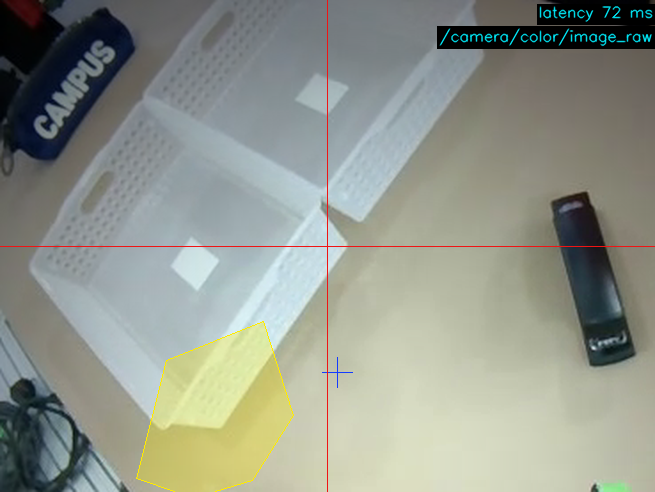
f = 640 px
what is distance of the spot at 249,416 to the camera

52.5 centimeters

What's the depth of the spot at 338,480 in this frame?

46.4 centimeters

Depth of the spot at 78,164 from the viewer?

80.4 centimeters

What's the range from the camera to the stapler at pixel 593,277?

39.4 centimeters

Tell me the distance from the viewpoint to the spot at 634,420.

38.2 centimeters

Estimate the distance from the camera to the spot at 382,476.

44.9 centimeters

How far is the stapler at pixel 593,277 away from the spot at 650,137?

14.7 centimeters

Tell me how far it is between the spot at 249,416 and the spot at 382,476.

13.2 centimeters

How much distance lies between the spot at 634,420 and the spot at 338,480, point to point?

22.2 centimeters

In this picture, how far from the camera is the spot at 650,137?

45.7 centimeters

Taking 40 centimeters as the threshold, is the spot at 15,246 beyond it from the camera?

yes

